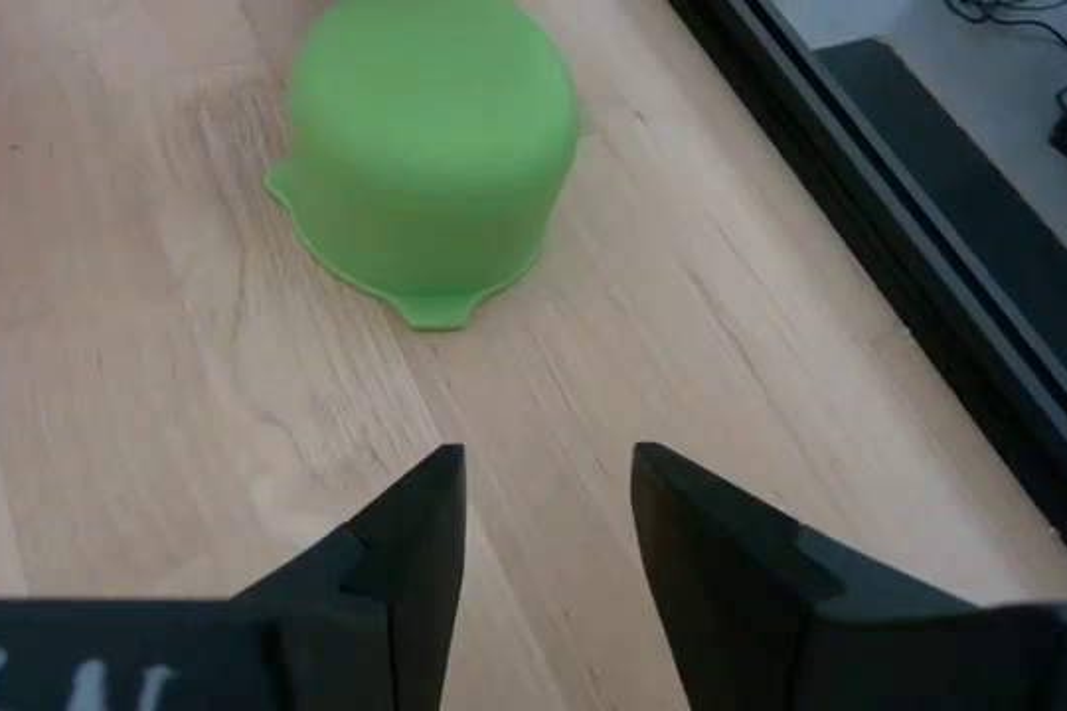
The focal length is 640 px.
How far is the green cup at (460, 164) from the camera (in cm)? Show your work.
True span ~ 6.5 cm
Edges: (289, 108), (557, 197)
Apparent span = sqrt((557 - 289)**2 + (197 - 108)**2) = 282 px
Distance from the camera = focal length * true span / apparent span = 640 * 6.5 / 282 = 14.8 cm
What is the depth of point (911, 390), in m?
0.191
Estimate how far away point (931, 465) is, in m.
0.182
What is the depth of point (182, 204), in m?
0.169
